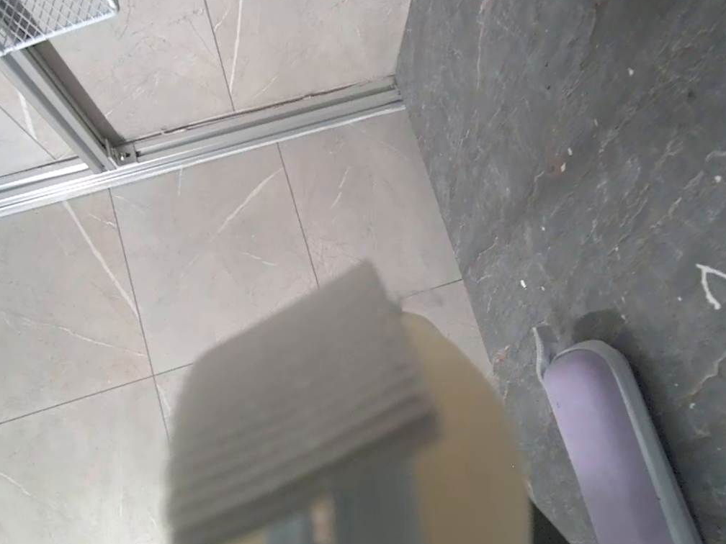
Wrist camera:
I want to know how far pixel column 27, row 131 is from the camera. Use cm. 58.4 cm
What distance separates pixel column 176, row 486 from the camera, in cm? 5.8 cm
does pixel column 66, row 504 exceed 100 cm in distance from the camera no
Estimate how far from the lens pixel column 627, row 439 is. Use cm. 32.1 cm
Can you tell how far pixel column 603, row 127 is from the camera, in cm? 33.0 cm
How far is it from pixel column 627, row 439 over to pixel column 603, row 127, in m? 0.194 m
